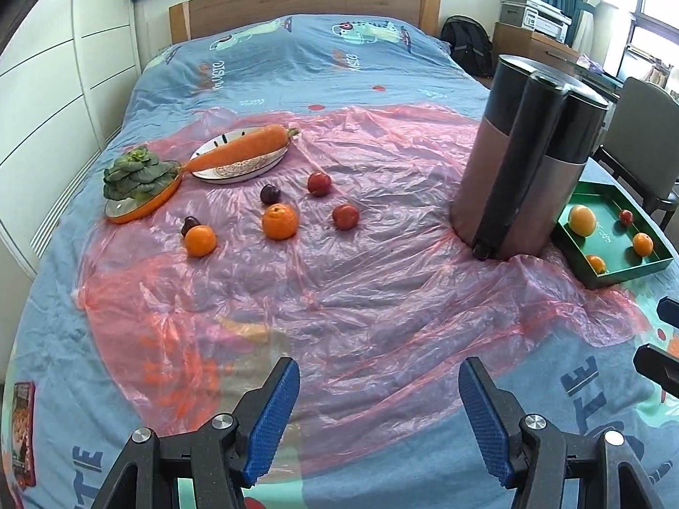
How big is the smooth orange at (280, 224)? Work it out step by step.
Real size ≈ 4.4 cm
Opposite edges: (280, 203), (280, 240)
Size in the image = 240 - 203 = 37 px
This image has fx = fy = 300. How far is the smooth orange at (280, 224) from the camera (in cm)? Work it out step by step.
Distance = focal length · real size / size in the image = 300 · 4.4 / 37 = 35.7 cm
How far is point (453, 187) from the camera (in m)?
0.41
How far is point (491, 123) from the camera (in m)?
0.26
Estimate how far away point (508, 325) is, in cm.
28.7
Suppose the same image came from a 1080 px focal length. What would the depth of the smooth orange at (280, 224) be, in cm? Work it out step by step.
Distance = focal length · real size / size in the image = 1080 · 4.4 / 37 = 128.4 cm
